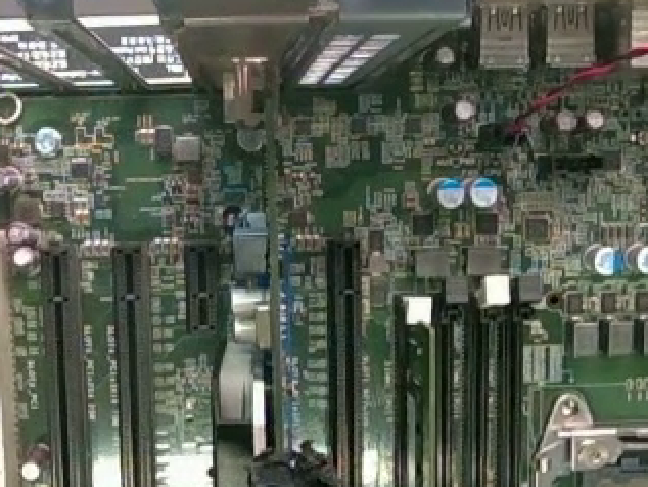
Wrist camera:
Q: Can you tell me whether the spot at (x=129, y=48) or the spot at (x=644, y=303) is closer to the camera?
A: The spot at (x=129, y=48).
Q: In this picture, how far from the camera is the spot at (x=503, y=410), in centimeters?
A: 24.4 cm.
Q: Range to the spot at (x=19, y=316), in centimeters?
A: 22.7 cm.
Q: distance from camera to the spot at (x=524, y=383), in centimeters?
A: 24.5 cm.
Q: Which is closer to where the photo was taken from, the spot at (x=127, y=23) or the spot at (x=176, y=244)?
A: The spot at (x=127, y=23).
Q: need distance the spot at (x=19, y=316) to the spot at (x=176, y=244)
In centimeters, please.
A: 5.0 cm.
Q: Between the spot at (x=127, y=23) and the spot at (x=644, y=303), how far is it, in centimeters?
A: 17.9 cm.
